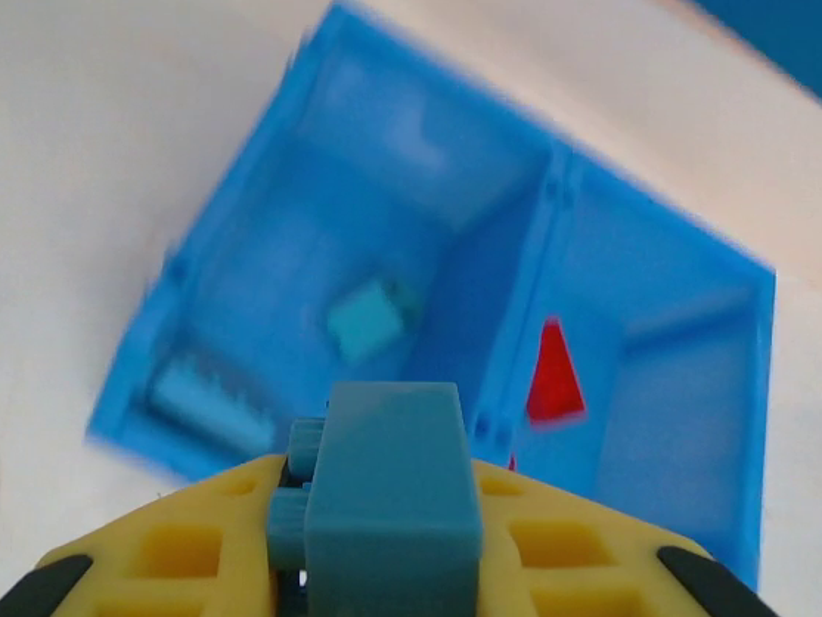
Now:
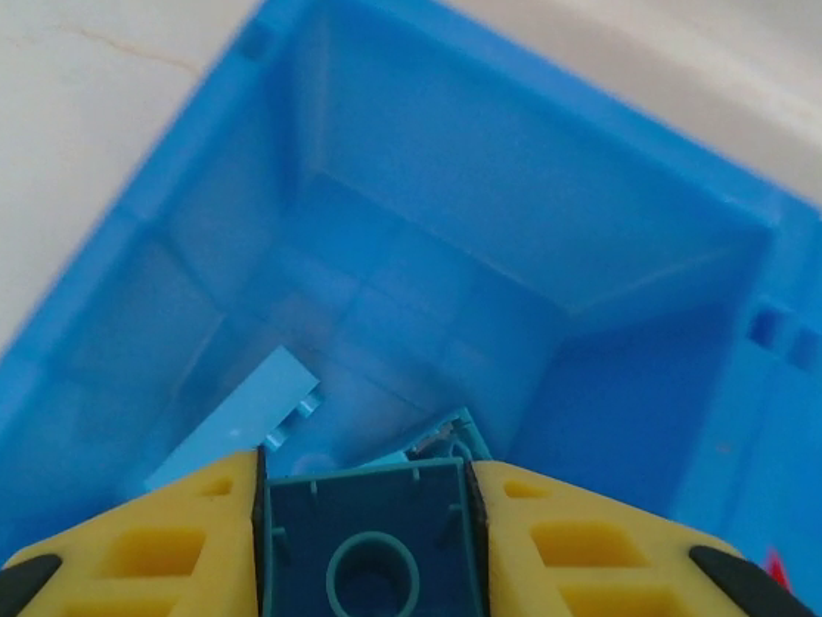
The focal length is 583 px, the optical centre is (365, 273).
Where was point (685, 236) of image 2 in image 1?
[517, 158]
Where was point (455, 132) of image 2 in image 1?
[402, 106]
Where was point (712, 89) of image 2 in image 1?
[524, 109]
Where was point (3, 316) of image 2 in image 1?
[96, 224]
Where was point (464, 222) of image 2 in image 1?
[396, 168]
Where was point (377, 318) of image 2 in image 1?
[343, 230]
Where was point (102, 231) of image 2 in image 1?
[257, 129]
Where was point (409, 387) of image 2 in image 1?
[366, 271]
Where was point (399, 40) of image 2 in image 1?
[381, 54]
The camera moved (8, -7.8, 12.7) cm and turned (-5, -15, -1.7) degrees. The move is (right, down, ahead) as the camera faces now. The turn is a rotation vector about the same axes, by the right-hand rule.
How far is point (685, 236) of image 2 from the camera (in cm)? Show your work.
In image 1: (517, 158)
Lens distortion: small
Without the rotation = (517, 158) rotated by (5, 15, 1.7) degrees = (707, 95)
Disparity in y = 95 − 236 = -141 px
Pixels from centre = 95 − 273 = -178 px
Depth = (focal length × move down − pixels from centre × move ahead) / disparity = (583 × (-7.8) − (-178) × 12.7) / (-141) = (-4547.4 − (-2260.6)) / (-141) = -2286.8 / (-141) = 16.2 cm
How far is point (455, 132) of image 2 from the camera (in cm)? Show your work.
In image 1: (402, 106)
Lens distortion: small
Without the rotation = (402, 106) rotated by (5, 15, 1.7) degrees = (572, 42)
Disparity in x = 572 − 455 = 117 px
Pixels from centre = 572 − 365 = 207 px
Depth = (focal length × move right − pixels from centre × move ahead) / disparity = (583 × 8 − 207 × 12.7) / 117 = (4664 − 2628.9) / 117 = 2035.1 / 117 = 17.4 cm
